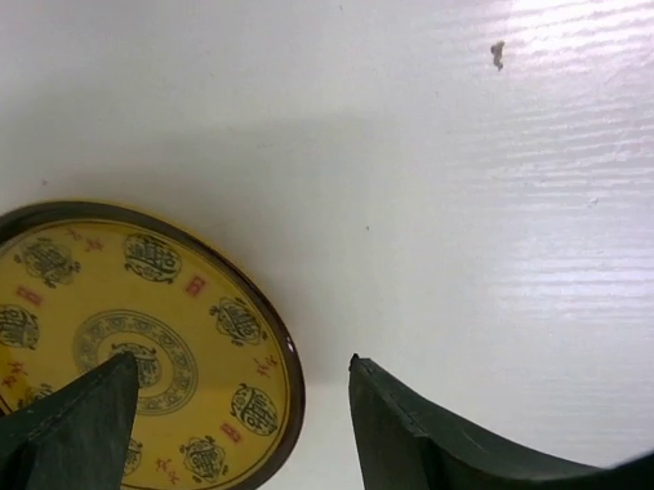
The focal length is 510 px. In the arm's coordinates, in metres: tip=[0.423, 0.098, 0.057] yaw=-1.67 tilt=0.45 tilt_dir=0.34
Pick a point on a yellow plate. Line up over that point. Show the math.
Yellow plate: at (158, 304)
Where the gripper would land: (264, 316)
Gap right in the image ≈ -0.044 m
Gap up in the image ≈ -0.005 m, after correcting for the viewing angle (in raw pixels, the point is above the landing spot)
Image right, in the arm's axes = (cos(yaw), sin(yaw)) = (cos(-1.67), sin(-1.67)) = (-0.099, -0.995)
Image up, in the arm's axes = (-sin(yaw), cos(yaw)) = (0.995, -0.099)
Move = gap right × image right + gap up × image up = -0.044 × (-0.099, -0.995) + (-0.005) × (0.995, -0.099) = (-0.001, 0.044) m
Goal = tip + move = (0.423, 0.098) + (-0.001, 0.044) = (0.422, 0.142) m
Distance to move = √((-0.001)² + 0.044²) = 0.044 m
Already lined up (within 0.02 m)? 0.044 ≥ 0.02, so no
